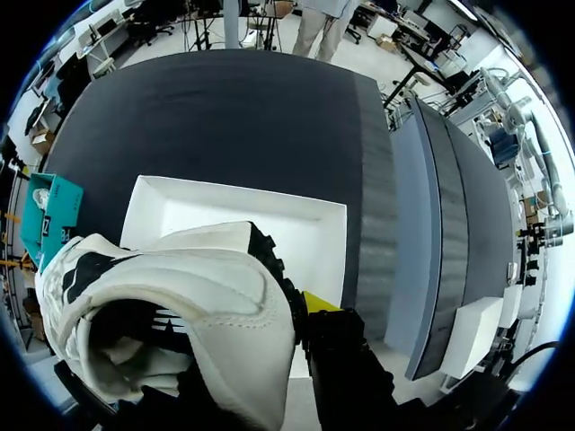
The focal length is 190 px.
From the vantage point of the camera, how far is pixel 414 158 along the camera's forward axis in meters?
0.690

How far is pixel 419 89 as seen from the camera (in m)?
1.686

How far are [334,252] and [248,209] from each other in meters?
0.211

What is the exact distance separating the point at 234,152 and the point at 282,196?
23.3 cm

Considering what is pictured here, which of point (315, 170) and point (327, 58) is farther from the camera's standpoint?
point (327, 58)

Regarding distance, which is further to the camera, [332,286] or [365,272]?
[365,272]

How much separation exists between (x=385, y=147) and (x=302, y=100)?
30.6 centimetres

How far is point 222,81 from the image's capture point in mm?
481

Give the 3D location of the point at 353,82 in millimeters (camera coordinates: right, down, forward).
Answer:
(265, -542, 568)

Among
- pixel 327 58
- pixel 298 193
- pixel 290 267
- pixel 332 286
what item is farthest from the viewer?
pixel 327 58

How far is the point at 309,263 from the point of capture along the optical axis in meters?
0.416

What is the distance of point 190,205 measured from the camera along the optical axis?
403mm

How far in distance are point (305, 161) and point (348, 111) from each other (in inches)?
10.35

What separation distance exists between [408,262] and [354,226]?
1.390ft

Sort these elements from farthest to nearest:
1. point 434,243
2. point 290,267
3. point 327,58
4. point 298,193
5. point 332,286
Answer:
1. point 327,58
2. point 434,243
3. point 298,193
4. point 290,267
5. point 332,286

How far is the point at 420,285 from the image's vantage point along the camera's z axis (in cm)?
55.9

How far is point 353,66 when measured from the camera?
1692mm

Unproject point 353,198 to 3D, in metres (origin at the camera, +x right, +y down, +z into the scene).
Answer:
(0.174, -0.054, 0.466)

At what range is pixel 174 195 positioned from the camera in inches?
14.47

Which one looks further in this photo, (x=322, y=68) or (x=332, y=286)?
(x=322, y=68)

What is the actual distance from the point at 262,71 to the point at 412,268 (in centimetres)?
93.5

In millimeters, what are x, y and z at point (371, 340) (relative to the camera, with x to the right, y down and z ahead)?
(236, 334, 408)

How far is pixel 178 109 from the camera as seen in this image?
44.2 centimetres
